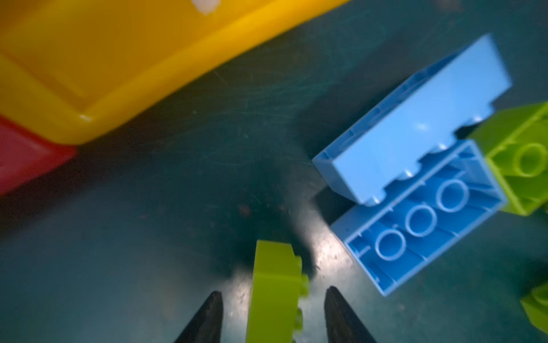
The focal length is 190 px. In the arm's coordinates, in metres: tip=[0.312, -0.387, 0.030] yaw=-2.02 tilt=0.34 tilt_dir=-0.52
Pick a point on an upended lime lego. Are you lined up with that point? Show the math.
Upended lime lego: pixel (273, 309)
Going straight down, the gripper lands at: (269, 295)
Gap right in the image ≈ 0.001 m
Gap up in the image ≈ 0.007 m, after correcting for the viewing angle (in raw pixels, the point is below the landing spot)
Image right, in the arm's axes = (cos(yaw), sin(yaw)) = (cos(-2.02), sin(-2.02)) = (-0.434, -0.901)
Image up, in the arm's axes = (-sin(yaw), cos(yaw)) = (0.901, -0.434)
Move = gap right × image right + gap up × image up = 0.001 × (-0.434, -0.901) + 0.007 × (0.901, -0.434) = (0.006, -0.004) m
Target = tip + move = (0.312, -0.387) + (0.006, -0.004) = (0.318, -0.391) m
Distance to move = √(0.006² + (-0.004)²) = 0.007 m
Lined up (within 0.02 m)? 0.007 < 0.02, so yes
